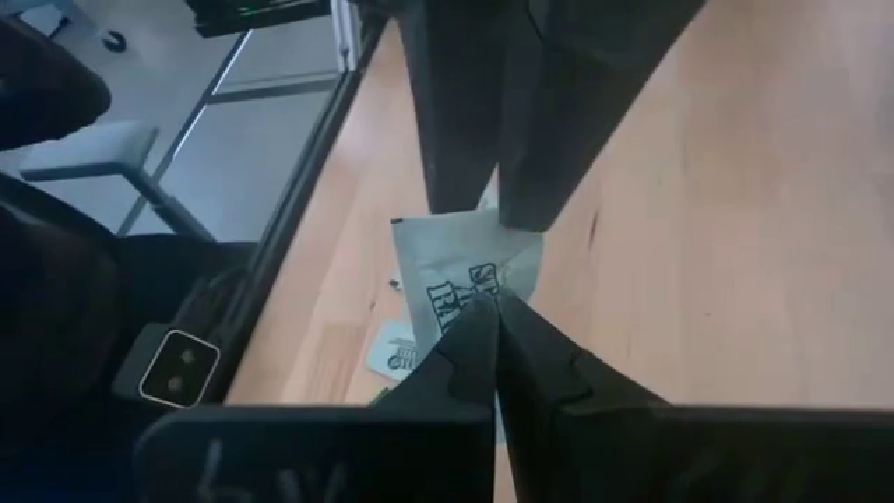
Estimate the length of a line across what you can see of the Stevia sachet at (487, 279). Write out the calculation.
Physical span ≈ 3.3 cm
Edges: (403, 290), (536, 274)
Span in the image = √((536 − 403)² + (290 − 274)²) = 134 px
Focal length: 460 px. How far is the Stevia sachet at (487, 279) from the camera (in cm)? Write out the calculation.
Distance = focal length × physical span / span in the image = 460 × 3.3 / 134 = 11.3 cm
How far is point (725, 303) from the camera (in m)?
0.238
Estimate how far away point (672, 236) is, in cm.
26.6
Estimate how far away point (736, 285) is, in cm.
24.1
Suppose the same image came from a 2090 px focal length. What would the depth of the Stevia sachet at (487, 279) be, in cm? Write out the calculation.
Distance = focal length × physical span / span in the image = 2090 × 3.3 / 134 = 51.5 cm
